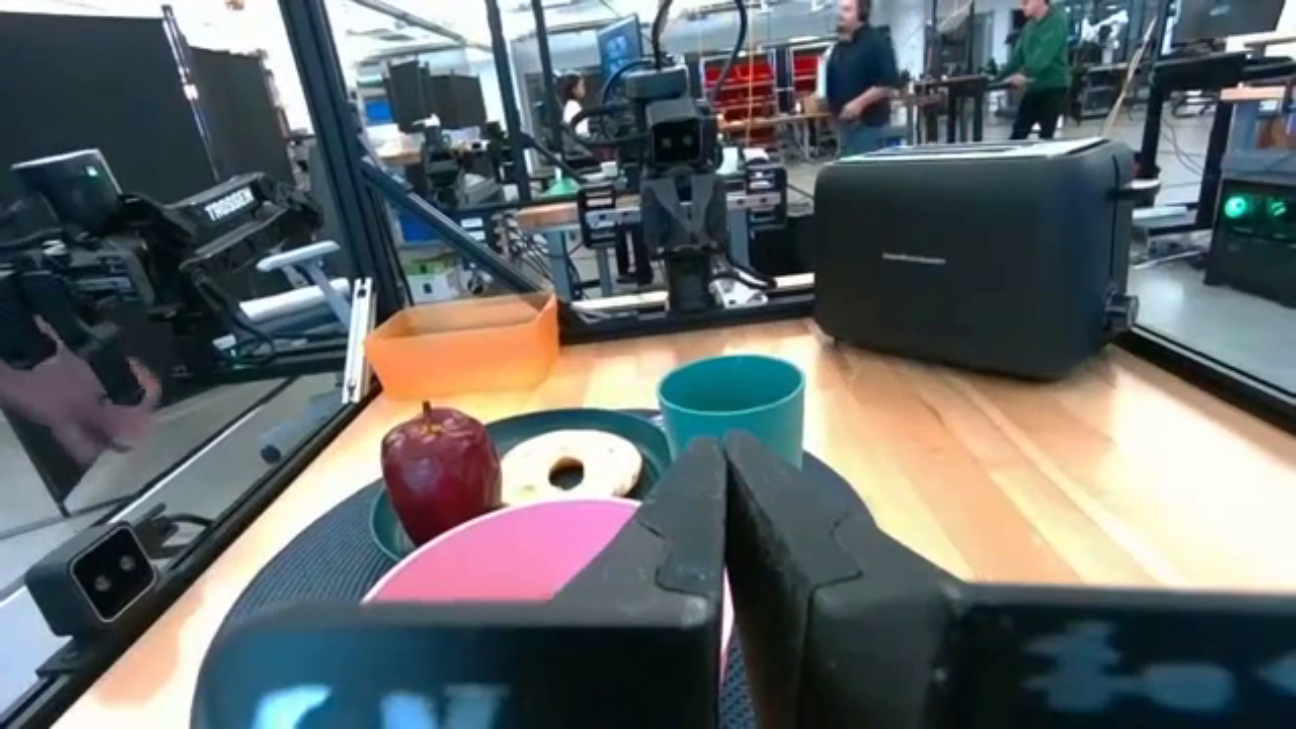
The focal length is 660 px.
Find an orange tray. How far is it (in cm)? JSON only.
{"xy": [470, 345], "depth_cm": 65.9}
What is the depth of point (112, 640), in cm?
36.4
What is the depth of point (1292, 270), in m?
2.75
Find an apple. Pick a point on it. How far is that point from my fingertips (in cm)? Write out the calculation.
Where the fingertips would meet: pixel (709, 475), depth ≈ 10.9 cm
Apple: pixel (442, 478), depth ≈ 37.5 cm
Ahead = object depth - fingertip depth = 37.5 - 10.9 = 26.6 cm
Right of the fingertips ≈ -12.7 cm
Down from the fingertips ≈ 4.8 cm
Distance = √(ahead² + right² + down²) = √(26.6² + (-12.7)² + 4.8²) = 29.9 cm
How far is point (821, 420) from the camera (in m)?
0.51
